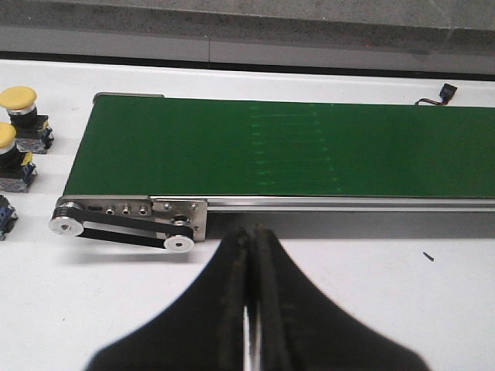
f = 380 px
> How far forward is the yellow button near (16, 97), measured from the fingertips along where the gripper points?
roughly 32.4 centimeters
> teleop check: sideways distance from claw to the yellow button near (16, 97)?
left 24.6 centimeters
